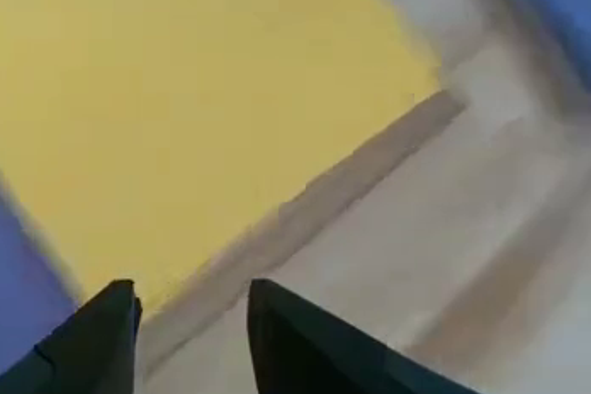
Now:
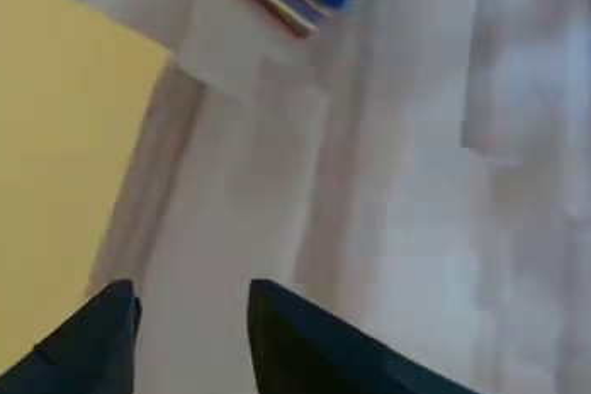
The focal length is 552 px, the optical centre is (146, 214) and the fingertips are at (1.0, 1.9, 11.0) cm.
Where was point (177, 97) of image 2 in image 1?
[420, 120]
